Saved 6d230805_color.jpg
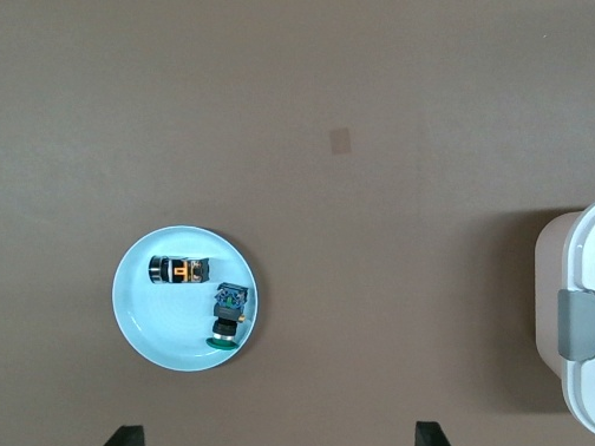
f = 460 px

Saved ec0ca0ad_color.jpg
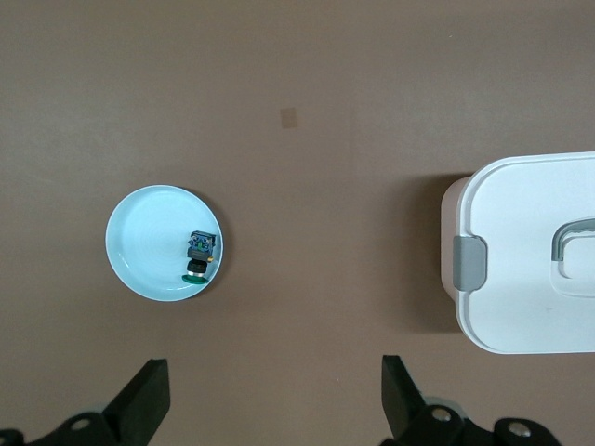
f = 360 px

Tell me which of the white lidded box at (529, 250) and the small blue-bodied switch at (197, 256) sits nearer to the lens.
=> white lidded box
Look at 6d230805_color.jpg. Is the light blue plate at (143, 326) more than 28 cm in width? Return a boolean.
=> false
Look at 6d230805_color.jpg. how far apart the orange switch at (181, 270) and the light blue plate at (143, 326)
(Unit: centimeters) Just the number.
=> 10.5
